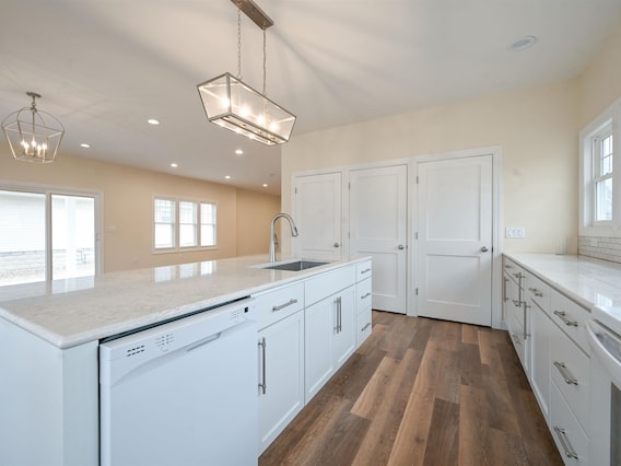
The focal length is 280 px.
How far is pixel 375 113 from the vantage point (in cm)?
367

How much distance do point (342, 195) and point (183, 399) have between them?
3475mm

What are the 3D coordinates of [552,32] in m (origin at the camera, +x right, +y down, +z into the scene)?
(1.82, -1.52, 2.22)

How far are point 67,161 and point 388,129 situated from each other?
5.95 meters

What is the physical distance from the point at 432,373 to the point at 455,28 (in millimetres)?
2593

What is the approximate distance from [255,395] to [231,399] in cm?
16

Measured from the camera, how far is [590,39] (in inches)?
91.1

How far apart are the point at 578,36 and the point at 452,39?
0.97 metres

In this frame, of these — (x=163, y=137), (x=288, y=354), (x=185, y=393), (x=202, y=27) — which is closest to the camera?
(x=185, y=393)

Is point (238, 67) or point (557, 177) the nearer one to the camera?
point (238, 67)

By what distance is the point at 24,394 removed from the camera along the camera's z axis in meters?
0.82

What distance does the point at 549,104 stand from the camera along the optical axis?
3.01m

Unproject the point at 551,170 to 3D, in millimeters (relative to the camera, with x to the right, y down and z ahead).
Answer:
(2462, -644, 3018)

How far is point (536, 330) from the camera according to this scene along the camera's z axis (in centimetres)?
176

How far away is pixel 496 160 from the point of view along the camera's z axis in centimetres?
320

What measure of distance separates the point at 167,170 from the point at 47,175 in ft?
7.38

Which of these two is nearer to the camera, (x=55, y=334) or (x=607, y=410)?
(x=55, y=334)

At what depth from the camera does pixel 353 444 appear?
1.49 meters

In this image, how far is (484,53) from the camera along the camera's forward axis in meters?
2.45

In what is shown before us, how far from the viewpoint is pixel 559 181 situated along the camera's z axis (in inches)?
118

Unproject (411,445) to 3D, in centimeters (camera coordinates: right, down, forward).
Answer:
(52, 111, 149)

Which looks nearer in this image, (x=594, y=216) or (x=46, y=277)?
(x=594, y=216)

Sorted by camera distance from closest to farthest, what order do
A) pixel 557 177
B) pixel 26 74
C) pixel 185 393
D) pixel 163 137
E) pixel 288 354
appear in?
pixel 185 393
pixel 288 354
pixel 26 74
pixel 557 177
pixel 163 137
